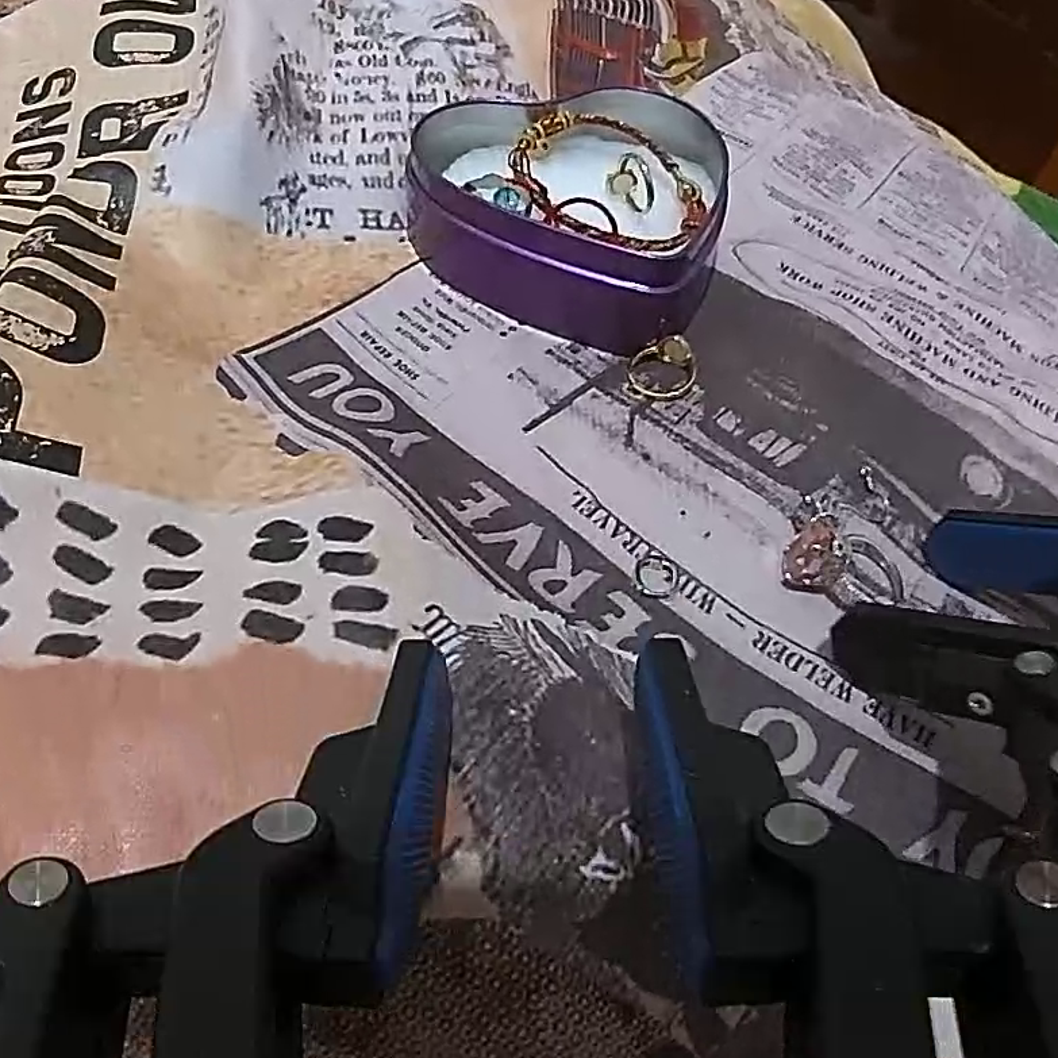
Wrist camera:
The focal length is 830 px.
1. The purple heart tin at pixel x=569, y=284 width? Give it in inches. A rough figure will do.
The purple heart tin at pixel x=569, y=284: about 4 inches.
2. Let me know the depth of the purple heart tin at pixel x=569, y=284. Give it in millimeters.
Estimated at 219 millimeters.
